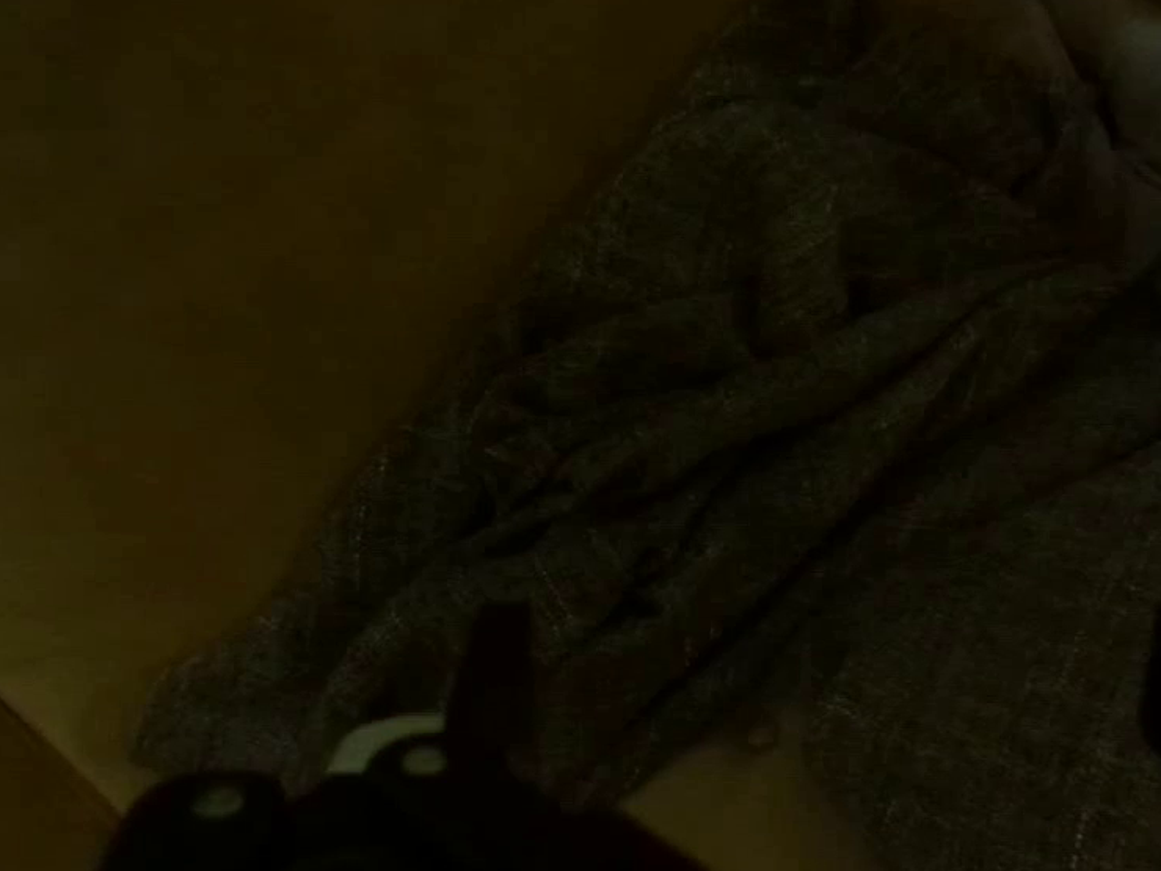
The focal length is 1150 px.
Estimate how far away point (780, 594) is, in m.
0.69
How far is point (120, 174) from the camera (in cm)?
62.5
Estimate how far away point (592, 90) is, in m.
0.66
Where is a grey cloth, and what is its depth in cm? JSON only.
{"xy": [843, 449], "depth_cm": 65.0}
